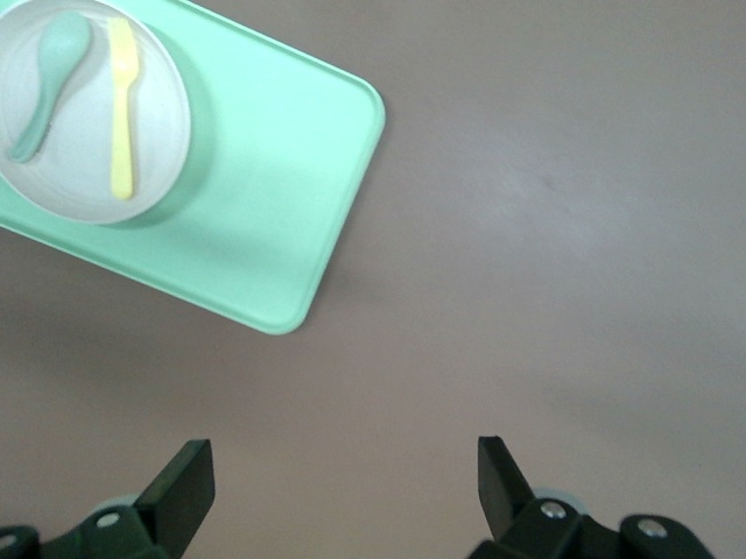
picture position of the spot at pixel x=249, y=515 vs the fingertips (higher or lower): lower
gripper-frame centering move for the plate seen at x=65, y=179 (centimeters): left by 29.1, up by 12.7
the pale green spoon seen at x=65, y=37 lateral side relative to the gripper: left
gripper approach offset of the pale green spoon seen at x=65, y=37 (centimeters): 26.0
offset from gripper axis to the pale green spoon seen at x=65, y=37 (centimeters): left by 25.8, up by 24.5
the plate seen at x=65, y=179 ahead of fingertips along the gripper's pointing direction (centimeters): 29.4
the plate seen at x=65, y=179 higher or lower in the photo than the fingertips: higher
